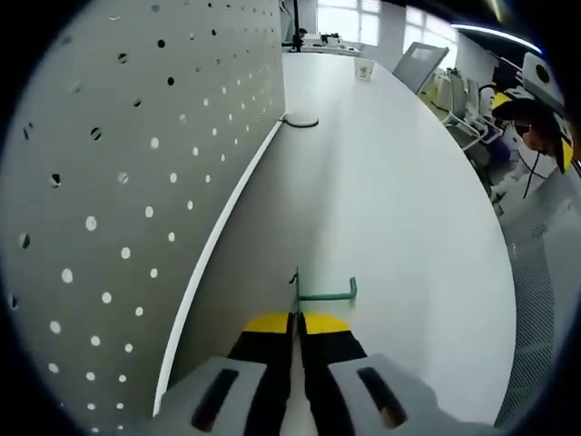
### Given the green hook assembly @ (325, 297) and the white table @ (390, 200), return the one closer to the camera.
green hook assembly

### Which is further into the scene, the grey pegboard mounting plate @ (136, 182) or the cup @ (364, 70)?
cup

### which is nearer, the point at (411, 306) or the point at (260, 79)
point at (411, 306)

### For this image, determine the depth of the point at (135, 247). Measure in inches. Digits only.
2.9

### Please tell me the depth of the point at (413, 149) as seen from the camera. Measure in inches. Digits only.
9.4

